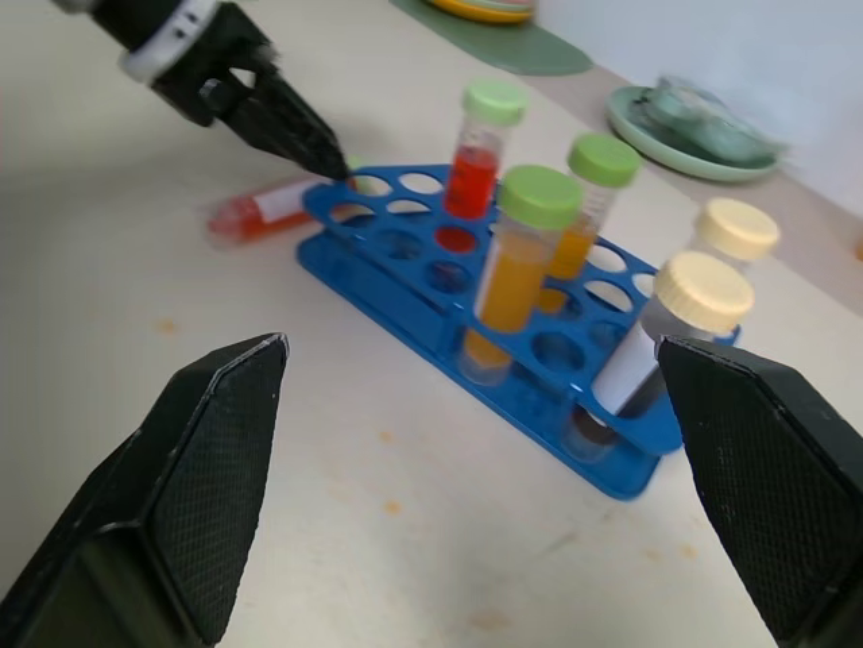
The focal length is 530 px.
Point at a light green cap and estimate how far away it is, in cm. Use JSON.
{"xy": [541, 196], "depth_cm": 22.6}
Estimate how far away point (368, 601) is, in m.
0.210
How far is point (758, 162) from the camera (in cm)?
57.7
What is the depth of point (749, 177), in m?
0.564
